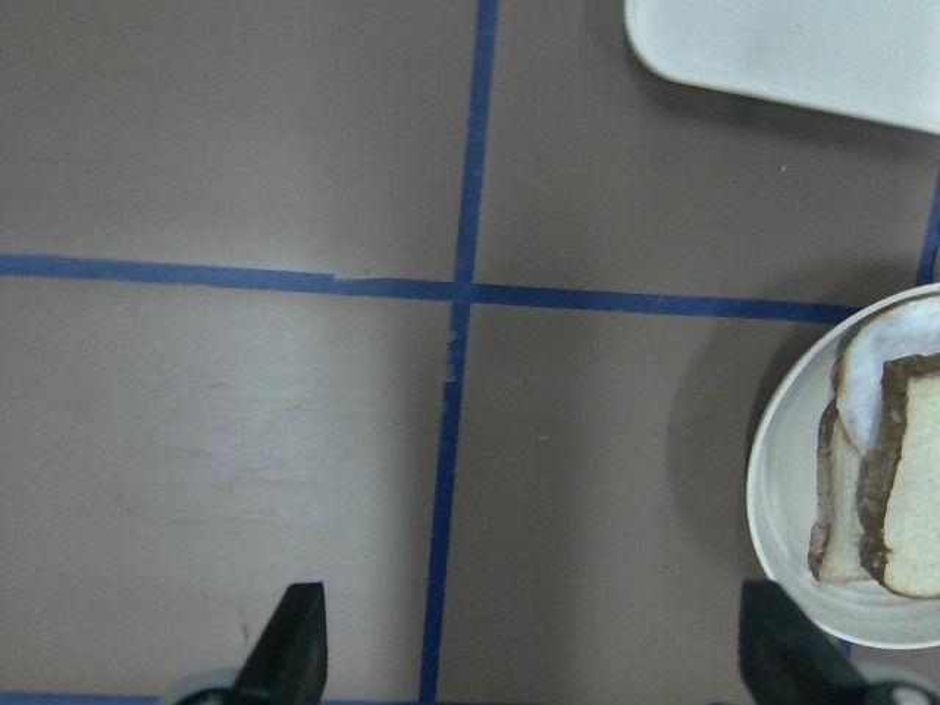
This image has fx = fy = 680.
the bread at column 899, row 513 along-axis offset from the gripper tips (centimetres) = 17.4
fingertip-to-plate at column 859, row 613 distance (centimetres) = 30.5
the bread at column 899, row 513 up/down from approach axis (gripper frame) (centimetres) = down by 4.0
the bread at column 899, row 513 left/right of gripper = right
